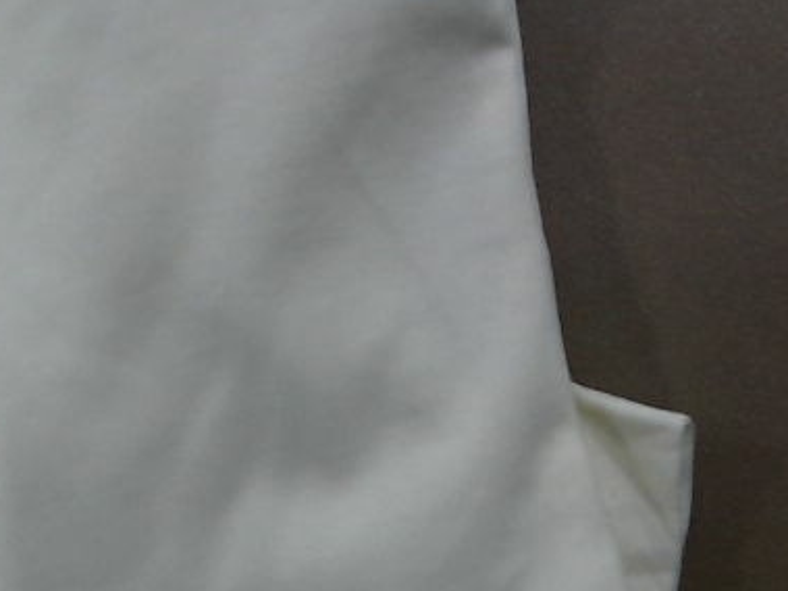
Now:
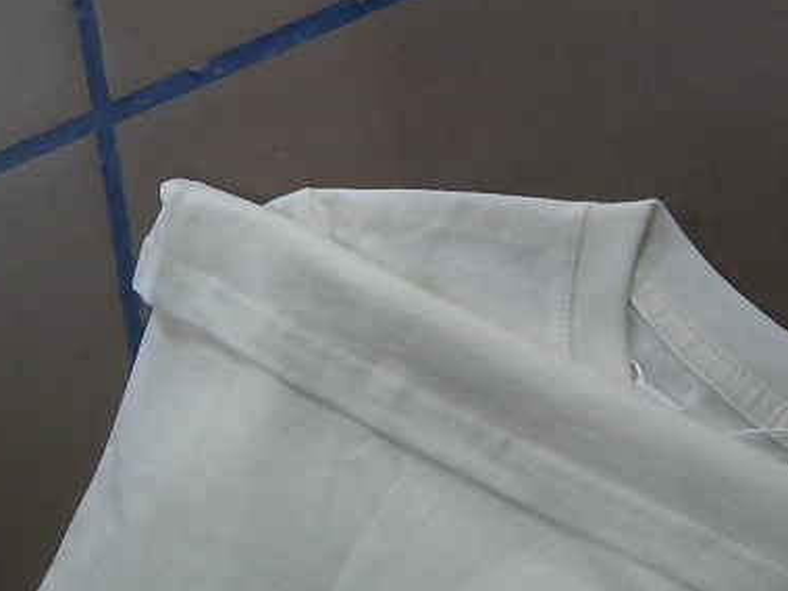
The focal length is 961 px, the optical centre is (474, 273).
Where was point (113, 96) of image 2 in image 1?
out of view
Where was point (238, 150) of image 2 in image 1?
out of view
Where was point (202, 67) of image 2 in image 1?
out of view
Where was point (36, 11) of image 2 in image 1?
out of view
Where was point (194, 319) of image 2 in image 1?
out of view
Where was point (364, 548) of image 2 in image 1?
out of view
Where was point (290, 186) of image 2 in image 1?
out of view
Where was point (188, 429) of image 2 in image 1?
out of view
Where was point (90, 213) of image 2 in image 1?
out of view
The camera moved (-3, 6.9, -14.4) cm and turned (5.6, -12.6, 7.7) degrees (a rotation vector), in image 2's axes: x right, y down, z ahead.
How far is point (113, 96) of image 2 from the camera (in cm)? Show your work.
Same point in image 1: out of view, so can't triangulate
Depth by eye ≈ 40.5 cm
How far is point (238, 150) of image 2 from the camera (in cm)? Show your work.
Same point in image 1: out of view, so can't triangulate
Depth by eye ≈ 37.5 cm
